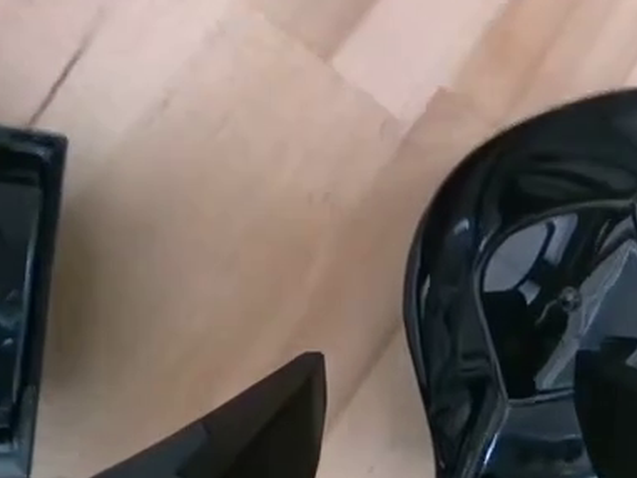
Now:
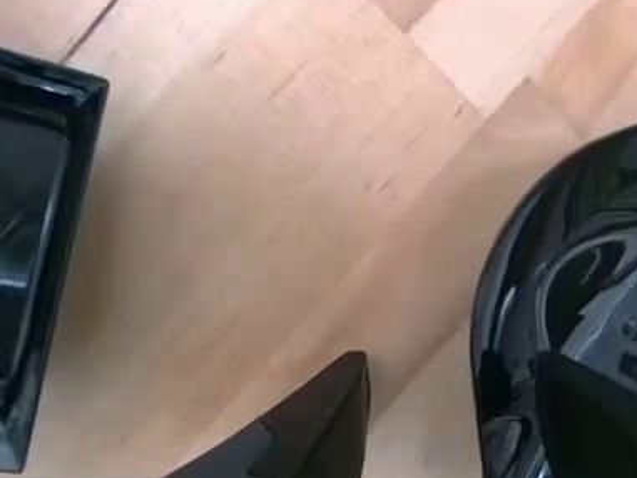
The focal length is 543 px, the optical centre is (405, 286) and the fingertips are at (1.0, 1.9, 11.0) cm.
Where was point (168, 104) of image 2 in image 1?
[126, 150]
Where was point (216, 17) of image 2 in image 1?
[158, 71]
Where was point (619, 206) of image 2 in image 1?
[536, 192]
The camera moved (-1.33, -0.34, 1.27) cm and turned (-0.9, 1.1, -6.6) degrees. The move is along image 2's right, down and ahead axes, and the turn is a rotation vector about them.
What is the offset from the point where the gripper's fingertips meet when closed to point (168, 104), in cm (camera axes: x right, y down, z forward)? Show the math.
In image 1: (126, 150)
Lens distortion: small
Without the rotation = (126, 150) rotated by (0.9, -1.1, 6.6) degrees = (130, 107)
Disparity in x = 130 - 168 = -38 px
Pixels from centre = 130 - 405 = -275 px
Depth = (focal length · move right - pixels from centre · move ahead) / disparity = (543 · (-1.33) - (-275) · 1.27) / (-38) = (-722.19 - (-349.25)) / (-38) = -372.94 / (-38) = 9.8 cm
Right of the camera = (x - centre x) · depth / focal length = (168 - 405) · 9.8 / 543 = -4.3 cm
Down from the camera = (y - centre y) · depth / focal length = (104 - 286) · 9.8 / 543 = -3.3 cm
From the fingertips = (right, down, depth) - fingertips = (-4.3, -3.3, 9.8) - (1.0, 1.9, 11.0) = (-5.3, -5.2, -1.2) cm
Between the fingers? no
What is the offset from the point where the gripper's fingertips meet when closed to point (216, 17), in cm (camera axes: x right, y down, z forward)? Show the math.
In image 1: (158, 71)
Lens distortion: small
Without the rotation = (158, 71) rotated by (0.9, -1.1, 6.6) degrees = (171, 31)
Disparity in x = 171 - 216 = -45 px
Pixels from centre = 171 - 405 = -234 px
Depth = (focal length · move right - pixels from centre · move ahead) / disparity = (543 · (-1.33) - (-234) · 1.27) / (-45) = (-722.19 - (-297.18)) / (-45) = -425.01 / (-45) = 9.4 cm
Right of the camera = (x - centre x) · depth / focal length = (216 - 405) · 9.4 / 543 = -3.3 cm
Down from the camera = (y - centre y) · depth / focal length = (17 - 286) · 9.4 / 543 = -4.7 cm
From the fingertips = (right, down, depth) - fingertips = (-3.3, -4.7, 9.4) - (1.0, 1.9, 11.0) = (-4.3, -6.6, -1.6) cm
Between the fingers? no
